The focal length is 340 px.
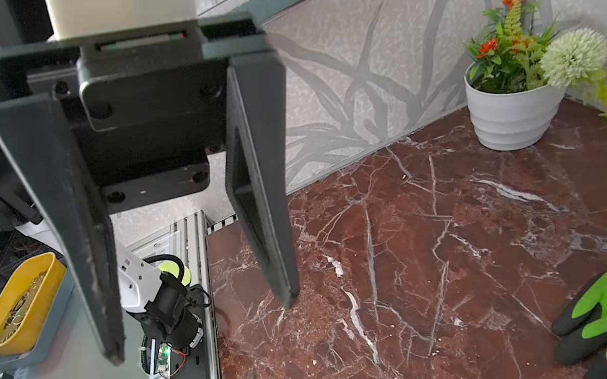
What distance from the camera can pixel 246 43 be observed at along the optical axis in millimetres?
134

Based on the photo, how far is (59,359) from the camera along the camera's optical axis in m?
0.616

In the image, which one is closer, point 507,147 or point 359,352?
point 359,352

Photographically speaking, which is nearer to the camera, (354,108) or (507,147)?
(507,147)

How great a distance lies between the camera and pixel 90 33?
0.386ft

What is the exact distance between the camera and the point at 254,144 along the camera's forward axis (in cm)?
11.6

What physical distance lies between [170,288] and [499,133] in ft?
1.898

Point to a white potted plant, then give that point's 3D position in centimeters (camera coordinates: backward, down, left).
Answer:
(512, 103), at (-58.9, -11.1, -29.1)

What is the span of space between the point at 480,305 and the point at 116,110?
0.509 m

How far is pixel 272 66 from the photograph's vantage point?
4.99 inches

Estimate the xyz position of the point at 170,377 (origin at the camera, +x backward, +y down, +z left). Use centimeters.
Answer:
(-51.5, 29.6, 22.2)

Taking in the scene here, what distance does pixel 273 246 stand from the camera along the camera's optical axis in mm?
111

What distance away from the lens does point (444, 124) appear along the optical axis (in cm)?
76.7

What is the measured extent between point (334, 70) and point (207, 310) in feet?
1.671

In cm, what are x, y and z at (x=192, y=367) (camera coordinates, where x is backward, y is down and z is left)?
(-51.8, 27.7, 18.4)

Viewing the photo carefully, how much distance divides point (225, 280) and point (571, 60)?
58.9cm

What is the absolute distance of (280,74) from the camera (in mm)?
127

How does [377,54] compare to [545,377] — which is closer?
[545,377]
